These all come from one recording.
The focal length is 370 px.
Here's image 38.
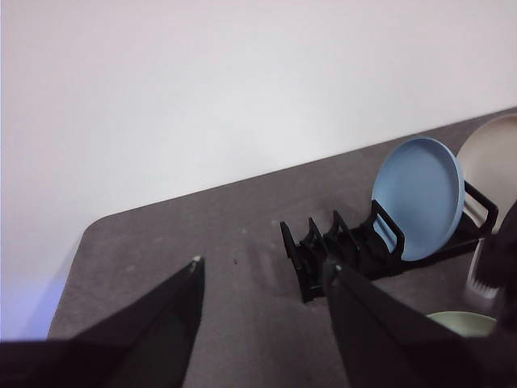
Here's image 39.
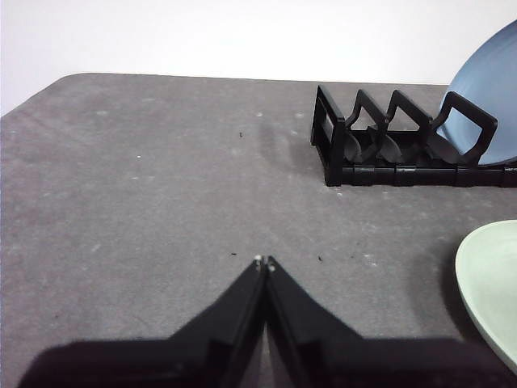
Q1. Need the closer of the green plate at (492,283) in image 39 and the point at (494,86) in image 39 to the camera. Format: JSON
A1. {"result": "green plate at (492,283) in image 39"}

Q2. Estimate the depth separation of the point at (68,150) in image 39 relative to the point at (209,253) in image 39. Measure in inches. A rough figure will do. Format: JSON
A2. {"result_in": 5}

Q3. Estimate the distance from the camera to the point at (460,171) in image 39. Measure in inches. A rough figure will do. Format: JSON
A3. {"result_in": 16}

